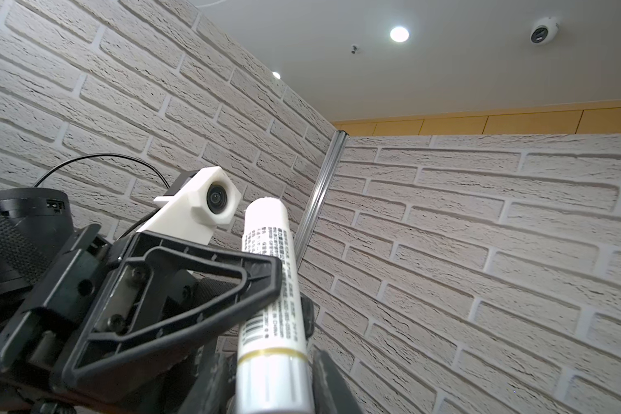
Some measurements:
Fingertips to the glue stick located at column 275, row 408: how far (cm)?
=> The gap is 1.5 centimetres.
